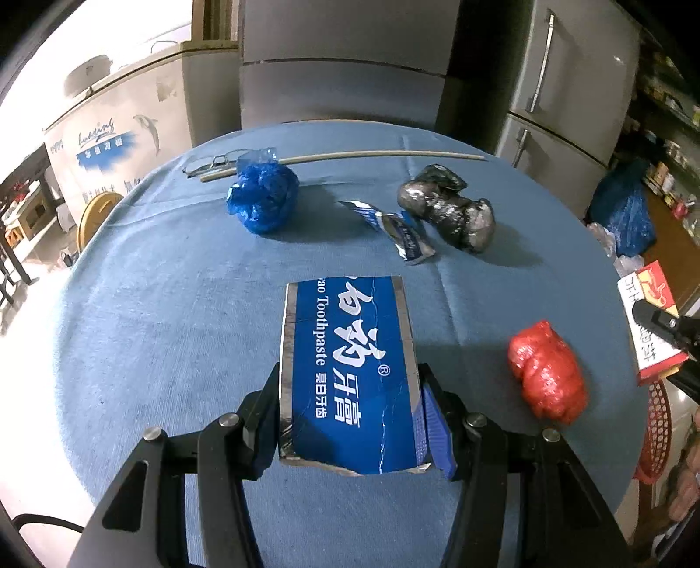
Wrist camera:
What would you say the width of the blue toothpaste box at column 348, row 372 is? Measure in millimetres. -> ~54 millimetres
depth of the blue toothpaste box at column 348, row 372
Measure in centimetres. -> ~10.1 centimetres
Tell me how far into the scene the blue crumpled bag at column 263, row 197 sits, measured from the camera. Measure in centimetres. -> ~21.7 centimetres
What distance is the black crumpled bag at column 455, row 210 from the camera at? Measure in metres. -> ~0.240 metres
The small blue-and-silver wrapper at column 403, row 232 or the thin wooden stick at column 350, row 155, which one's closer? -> the small blue-and-silver wrapper
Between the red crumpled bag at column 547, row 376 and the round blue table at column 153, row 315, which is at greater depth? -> the round blue table
